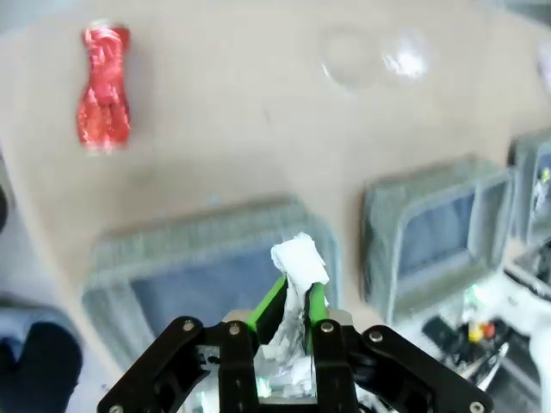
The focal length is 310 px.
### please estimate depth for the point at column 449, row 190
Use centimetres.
Somewhere near 36.1 centimetres.

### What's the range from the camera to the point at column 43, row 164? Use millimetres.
I'd say 279 millimetres.

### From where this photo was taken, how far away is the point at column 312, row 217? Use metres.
Somewhere near 0.330 metres.

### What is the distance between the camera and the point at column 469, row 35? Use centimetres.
I'd estimate 37.8 centimetres.

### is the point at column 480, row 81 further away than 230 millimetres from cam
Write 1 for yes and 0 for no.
1

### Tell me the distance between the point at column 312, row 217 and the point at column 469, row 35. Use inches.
They're about 15.6 inches apart.

